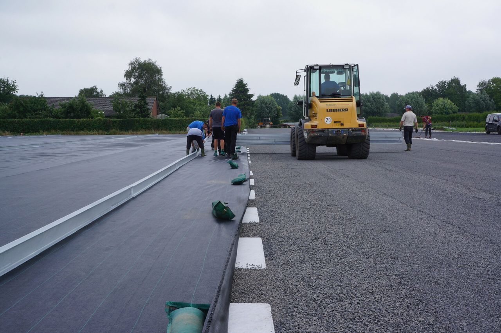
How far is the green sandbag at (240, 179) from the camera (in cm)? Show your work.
Endpoints: (231, 184), (245, 174)
Real span ≈ 30.3 cm
Span in the image = sqrt((245 - 231)^2 + (184 - 174)^2) = 17 px
Focal length ≈ 420 px
Depth = focal length * real span / span in the image = 420 * 30.3 / 17 = 748.6 cm
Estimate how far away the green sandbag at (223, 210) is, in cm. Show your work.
Endpoints: (212, 214), (234, 214)
Real span ≈ 22.9 cm
Span in the image = 234 - 212 = 22 px
Depth = focal length * real span / span in the image = 420 * 22.9 / 22 = 437.2 cm
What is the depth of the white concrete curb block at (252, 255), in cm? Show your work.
Endpoints: (250, 237), (250, 268)
Real span ≈ 25.8 cm
Span in the image = 268 - 237 = 31 px
Depth = focal length * real span / span in the image = 420 * 25.8 / 31 = 349.5 cm
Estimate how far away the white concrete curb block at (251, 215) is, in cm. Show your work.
Endpoints: (242, 221), (259, 221)
Real span ≈ 20.2 cm
Span in the image = 259 - 242 = 17 px
Depth = focal length * real span / span in the image = 420 * 20.2 / 17 = 499.1 cm
